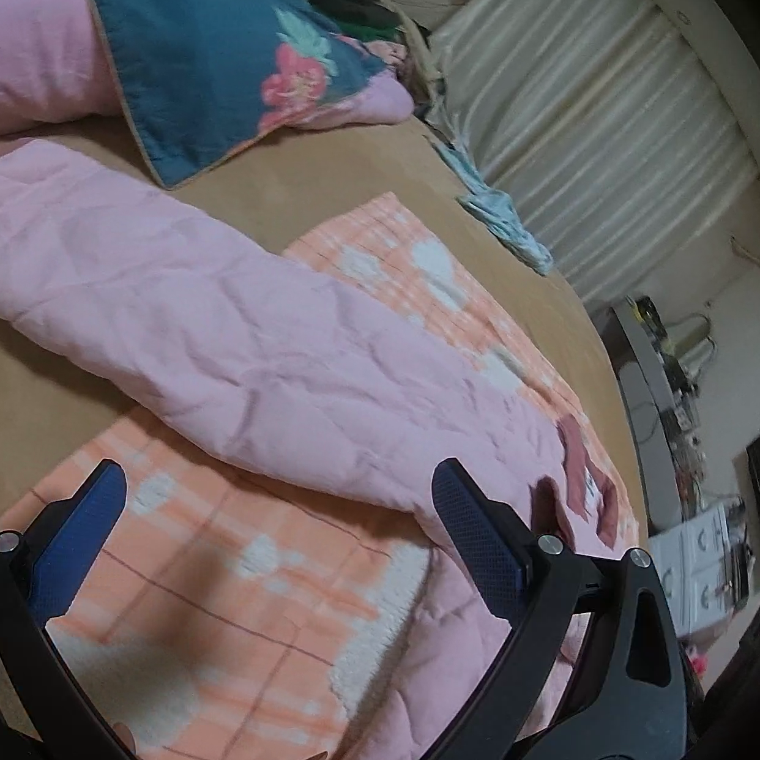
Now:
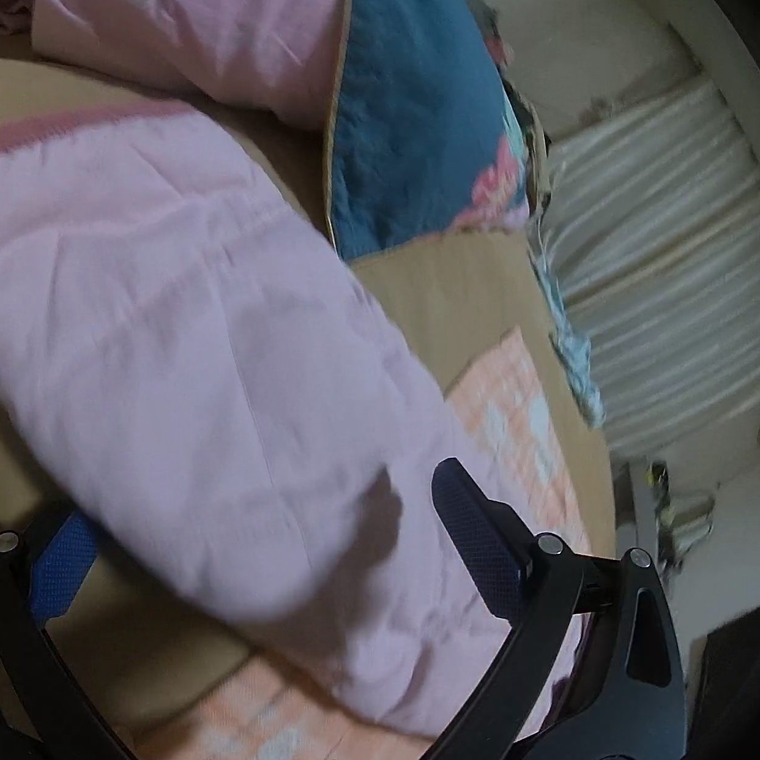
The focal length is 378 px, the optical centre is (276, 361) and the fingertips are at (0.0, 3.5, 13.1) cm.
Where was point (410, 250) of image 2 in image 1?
[234, 161]
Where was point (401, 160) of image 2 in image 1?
[182, 103]
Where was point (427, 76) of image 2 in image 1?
[175, 42]
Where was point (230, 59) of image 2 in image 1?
[47, 97]
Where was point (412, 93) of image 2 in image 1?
[169, 59]
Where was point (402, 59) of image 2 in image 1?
[151, 42]
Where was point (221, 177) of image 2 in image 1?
[51, 167]
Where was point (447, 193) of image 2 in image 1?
[231, 108]
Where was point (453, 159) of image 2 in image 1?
[223, 84]
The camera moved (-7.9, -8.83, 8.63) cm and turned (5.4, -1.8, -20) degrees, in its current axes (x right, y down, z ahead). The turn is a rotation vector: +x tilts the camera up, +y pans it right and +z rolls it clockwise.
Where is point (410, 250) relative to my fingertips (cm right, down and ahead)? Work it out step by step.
Match in image 1: (234, 161)
Lens distortion: significant, but it mostly cancels in the depth
Without the rotation = (234, 161) rotated by (-5.4, 1.8, 20) degrees = (309, 204)
Parallax in x = 309 − 410 = -101 px
Pixels from centre = 309 − 276 = 33 px
Depth = (focal length × move right − pixels from centre × move ahead) ÷ parallax = (378 × (-7.9) − 33 × 8.63) ÷ (-101) = (-2986.2 − 284.79) ÷ (-101) = -3270.99 ÷ (-101) = 32.4 cm
Right of the camera ≈ 12.4 cm
Down from the camera ≈ -10.3 cm
Offset = (right, down, depth) − fingertips = (12.4, -10.3, 32.4) − (0.0, 3.5, 13.1) = (12.4, -13.8, 19.3) cm
Between the fingers? no
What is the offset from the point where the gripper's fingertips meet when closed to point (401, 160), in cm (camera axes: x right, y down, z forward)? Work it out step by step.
Match in image 1: (182, 103)
Lens distortion: too large to triangulate
Depth by eye ≈ 21.4 cm
Right of the camera ≈ 8.3 cm
Down from the camera ≈ -13.3 cm
Offset = (right, down, depth) − fingertips = (8.3, -13.3, 21.4) − (0.0, 3.5, 13.1) = (8.3, -16.8, 8.3) cm
Between the fingers? no
